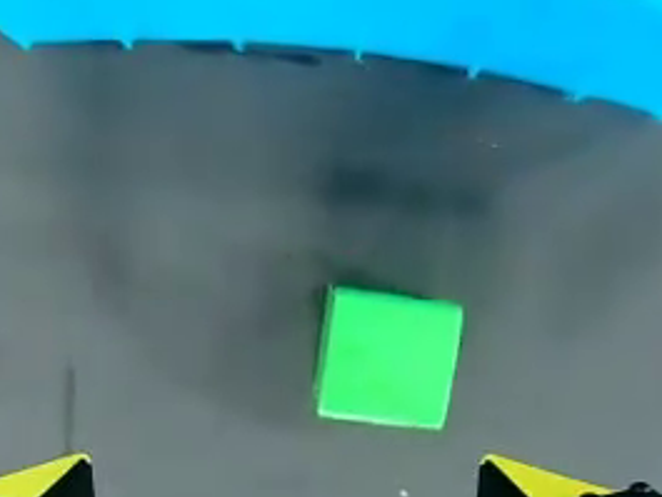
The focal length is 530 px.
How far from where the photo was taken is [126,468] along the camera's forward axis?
14.0 centimetres

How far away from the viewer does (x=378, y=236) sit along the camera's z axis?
14.7 centimetres

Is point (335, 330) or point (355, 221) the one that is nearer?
point (335, 330)

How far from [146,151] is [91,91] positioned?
2.8 centimetres

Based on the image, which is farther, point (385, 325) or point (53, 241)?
point (53, 241)

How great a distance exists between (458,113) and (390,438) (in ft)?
0.32

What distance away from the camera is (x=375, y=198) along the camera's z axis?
0.15 meters

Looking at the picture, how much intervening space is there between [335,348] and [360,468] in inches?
1.94

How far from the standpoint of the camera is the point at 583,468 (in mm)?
145

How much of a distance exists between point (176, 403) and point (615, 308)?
136mm

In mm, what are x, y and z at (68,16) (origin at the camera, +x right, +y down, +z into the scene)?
(-71, -65, 123)

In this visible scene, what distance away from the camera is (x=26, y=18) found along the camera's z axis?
0.397 feet

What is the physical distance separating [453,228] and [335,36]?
0.205 feet

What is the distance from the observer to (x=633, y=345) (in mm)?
148

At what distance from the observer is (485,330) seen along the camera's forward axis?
146 millimetres

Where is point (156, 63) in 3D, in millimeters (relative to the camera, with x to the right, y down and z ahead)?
(-52, -57, 147)

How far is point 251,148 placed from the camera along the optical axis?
14.7 cm

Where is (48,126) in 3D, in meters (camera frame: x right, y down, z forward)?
(-0.087, -0.040, 0.146)

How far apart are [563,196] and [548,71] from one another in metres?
0.04

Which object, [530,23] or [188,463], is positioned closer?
[530,23]

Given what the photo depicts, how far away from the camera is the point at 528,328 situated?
0.482ft
